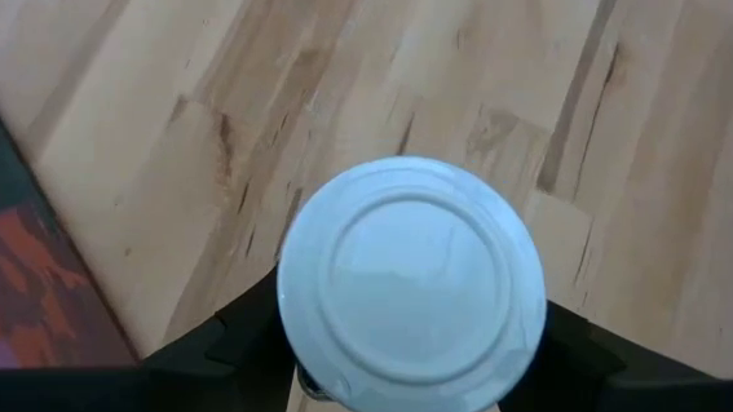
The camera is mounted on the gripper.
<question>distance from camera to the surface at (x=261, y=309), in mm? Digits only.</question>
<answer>77</answer>
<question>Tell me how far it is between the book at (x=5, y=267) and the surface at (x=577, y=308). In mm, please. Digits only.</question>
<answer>260</answer>
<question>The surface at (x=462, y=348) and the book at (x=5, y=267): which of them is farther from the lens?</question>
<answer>book at (x=5, y=267)</answer>
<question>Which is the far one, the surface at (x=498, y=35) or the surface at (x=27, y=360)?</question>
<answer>surface at (x=498, y=35)</answer>
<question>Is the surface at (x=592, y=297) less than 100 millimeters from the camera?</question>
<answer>no</answer>
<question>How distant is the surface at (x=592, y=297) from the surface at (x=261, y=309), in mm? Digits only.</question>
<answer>186</answer>
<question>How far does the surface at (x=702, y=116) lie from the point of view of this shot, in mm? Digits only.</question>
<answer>232</answer>
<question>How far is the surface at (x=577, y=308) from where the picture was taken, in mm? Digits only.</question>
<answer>206</answer>
